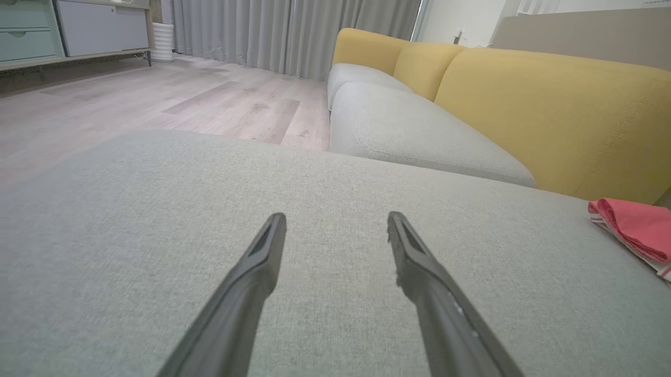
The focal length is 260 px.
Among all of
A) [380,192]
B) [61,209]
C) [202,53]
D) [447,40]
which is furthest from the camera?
[202,53]

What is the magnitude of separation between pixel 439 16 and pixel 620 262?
293.7 centimetres

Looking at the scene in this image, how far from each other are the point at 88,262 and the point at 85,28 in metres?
2.383

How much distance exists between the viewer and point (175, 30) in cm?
316.4

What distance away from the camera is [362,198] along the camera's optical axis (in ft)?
1.072

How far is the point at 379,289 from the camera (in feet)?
0.716

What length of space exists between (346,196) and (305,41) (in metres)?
3.608

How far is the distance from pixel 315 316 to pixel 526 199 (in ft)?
1.430

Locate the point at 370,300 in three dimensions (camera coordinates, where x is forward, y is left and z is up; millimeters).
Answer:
(209, -29, -83)

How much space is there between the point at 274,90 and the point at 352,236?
2537mm

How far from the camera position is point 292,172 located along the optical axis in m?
0.361

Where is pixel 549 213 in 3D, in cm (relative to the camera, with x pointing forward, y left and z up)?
(40.2, -34.6, -2.3)

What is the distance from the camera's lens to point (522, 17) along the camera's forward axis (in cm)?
135.7

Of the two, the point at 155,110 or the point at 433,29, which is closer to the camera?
the point at 155,110

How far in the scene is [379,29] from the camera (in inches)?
126.79

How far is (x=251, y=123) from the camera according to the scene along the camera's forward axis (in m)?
1.595

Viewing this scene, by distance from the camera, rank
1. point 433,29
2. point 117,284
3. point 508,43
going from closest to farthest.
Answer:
point 117,284
point 508,43
point 433,29

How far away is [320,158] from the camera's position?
0.429m

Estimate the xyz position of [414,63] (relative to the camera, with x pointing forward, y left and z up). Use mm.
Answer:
(2027, -635, 1090)

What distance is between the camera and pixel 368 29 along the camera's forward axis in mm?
3214

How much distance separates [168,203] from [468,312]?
0.932 feet

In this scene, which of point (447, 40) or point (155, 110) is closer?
point (155, 110)
